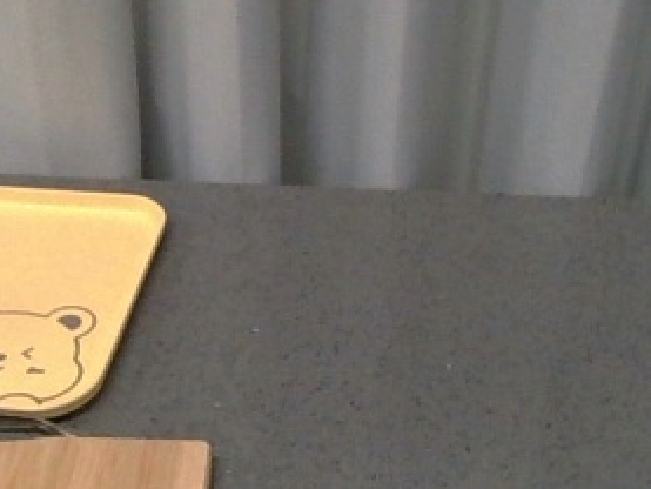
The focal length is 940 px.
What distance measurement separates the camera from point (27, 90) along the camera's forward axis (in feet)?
2.225

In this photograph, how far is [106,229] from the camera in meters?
0.649

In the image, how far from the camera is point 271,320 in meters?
0.577

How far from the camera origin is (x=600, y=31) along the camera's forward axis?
66.6cm

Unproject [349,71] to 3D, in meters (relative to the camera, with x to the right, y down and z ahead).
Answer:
(0.017, -0.131, 0.706)

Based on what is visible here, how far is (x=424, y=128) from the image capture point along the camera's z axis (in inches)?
28.49

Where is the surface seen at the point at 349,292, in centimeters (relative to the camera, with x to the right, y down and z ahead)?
(1.4, 3.1, 60.7)

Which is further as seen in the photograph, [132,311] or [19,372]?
[132,311]

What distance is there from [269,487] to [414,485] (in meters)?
0.071

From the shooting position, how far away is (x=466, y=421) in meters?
0.507

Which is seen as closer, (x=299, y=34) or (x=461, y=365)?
(x=461, y=365)

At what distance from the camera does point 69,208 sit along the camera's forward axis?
0.672 metres

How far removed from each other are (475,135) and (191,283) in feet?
0.891

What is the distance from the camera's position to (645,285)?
62.9cm

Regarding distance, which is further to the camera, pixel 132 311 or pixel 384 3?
pixel 384 3

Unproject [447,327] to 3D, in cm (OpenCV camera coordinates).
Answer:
(7.3, 5.0, 57.9)

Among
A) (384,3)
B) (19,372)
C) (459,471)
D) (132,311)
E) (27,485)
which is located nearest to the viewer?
(27,485)

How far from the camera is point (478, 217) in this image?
702 mm

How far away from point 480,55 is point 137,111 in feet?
0.874

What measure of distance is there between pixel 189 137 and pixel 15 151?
0.136m

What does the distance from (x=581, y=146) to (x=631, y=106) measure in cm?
5.0

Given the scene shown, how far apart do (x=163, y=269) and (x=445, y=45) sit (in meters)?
0.266

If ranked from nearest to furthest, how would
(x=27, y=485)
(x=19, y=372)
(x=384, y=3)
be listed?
(x=27, y=485) → (x=19, y=372) → (x=384, y=3)
